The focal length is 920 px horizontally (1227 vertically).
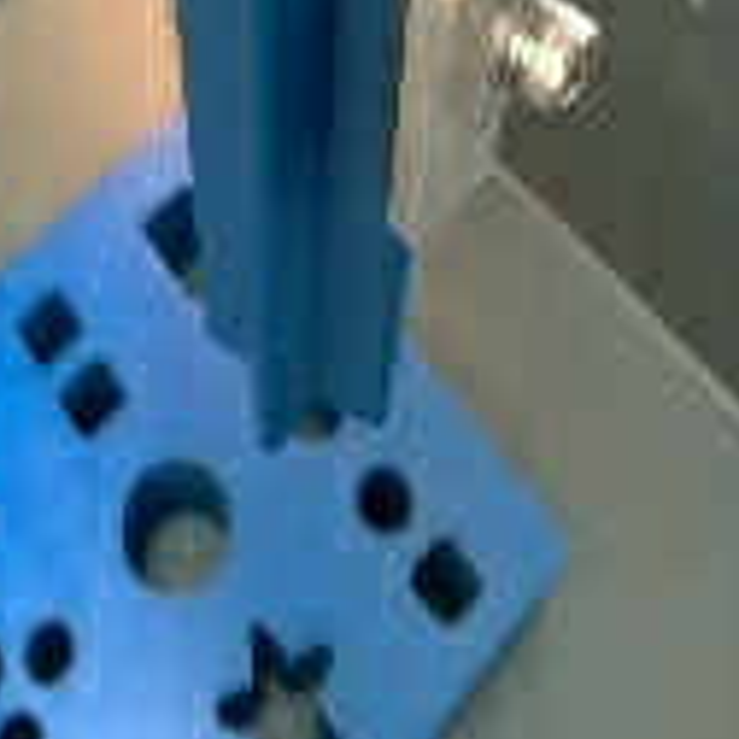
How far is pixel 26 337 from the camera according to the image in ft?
1.284

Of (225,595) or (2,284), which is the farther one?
(2,284)

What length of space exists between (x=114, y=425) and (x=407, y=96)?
278mm

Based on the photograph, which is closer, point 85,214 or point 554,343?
point 85,214

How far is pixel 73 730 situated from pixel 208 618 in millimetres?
57

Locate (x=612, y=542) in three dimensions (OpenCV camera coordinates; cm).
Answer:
(10.7, 5.7, 42.8)

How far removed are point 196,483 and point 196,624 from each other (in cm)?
5.2

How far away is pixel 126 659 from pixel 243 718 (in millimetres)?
50

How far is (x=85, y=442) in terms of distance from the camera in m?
0.369

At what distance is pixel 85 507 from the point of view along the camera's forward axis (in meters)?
0.360

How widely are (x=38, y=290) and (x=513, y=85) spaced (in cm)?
32.0

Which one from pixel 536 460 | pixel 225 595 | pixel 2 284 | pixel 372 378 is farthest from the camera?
pixel 536 460

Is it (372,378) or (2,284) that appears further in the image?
(2,284)

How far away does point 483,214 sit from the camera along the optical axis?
484 mm

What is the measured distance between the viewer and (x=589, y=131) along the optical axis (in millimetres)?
444

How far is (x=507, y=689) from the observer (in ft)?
1.316

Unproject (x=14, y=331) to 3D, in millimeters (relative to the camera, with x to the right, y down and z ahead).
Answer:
(-154, -12, 383)

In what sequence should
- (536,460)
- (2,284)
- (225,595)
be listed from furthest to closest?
(536,460), (2,284), (225,595)

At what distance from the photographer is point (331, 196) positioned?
14.8 centimetres

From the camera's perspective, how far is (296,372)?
0.176m

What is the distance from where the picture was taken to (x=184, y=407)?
378 millimetres

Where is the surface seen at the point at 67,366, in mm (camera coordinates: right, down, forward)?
(-128, -1, 379)

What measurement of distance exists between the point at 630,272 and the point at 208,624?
9.84 inches
